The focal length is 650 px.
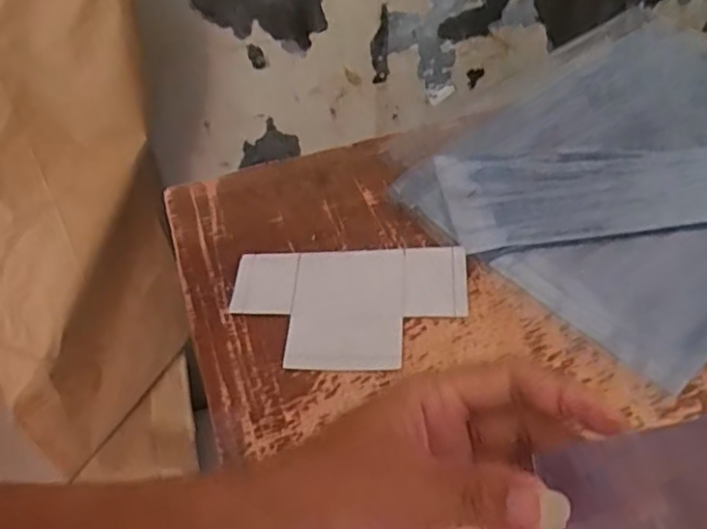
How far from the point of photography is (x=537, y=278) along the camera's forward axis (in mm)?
468

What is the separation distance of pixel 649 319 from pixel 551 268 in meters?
0.074

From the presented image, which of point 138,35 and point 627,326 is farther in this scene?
point 138,35

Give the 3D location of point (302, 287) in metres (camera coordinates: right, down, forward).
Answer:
(-0.037, 0.017, 0.481)

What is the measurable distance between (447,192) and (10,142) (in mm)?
559

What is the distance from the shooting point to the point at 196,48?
2.784ft

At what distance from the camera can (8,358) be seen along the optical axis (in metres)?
0.925

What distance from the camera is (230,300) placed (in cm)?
47.4

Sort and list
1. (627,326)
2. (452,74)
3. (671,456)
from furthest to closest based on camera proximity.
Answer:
(452,74)
(627,326)
(671,456)

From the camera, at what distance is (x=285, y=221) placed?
53.0 centimetres

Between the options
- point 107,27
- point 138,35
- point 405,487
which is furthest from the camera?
point 138,35

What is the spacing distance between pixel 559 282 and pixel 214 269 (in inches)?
10.04

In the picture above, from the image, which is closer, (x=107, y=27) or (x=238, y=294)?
(x=238, y=294)

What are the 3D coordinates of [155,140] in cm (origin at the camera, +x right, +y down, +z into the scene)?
(-28.5, -17.8, 93.6)

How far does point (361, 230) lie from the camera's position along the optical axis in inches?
20.21

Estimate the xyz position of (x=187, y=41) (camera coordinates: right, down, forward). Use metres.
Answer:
(-0.212, -0.284, 0.834)

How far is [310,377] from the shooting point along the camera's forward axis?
426mm

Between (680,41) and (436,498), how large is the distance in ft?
2.050

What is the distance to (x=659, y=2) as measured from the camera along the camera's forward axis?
1.029 metres

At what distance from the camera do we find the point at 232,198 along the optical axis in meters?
0.552

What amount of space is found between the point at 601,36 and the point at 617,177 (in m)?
0.220

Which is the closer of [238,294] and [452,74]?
[238,294]

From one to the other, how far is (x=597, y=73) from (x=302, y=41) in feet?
1.404
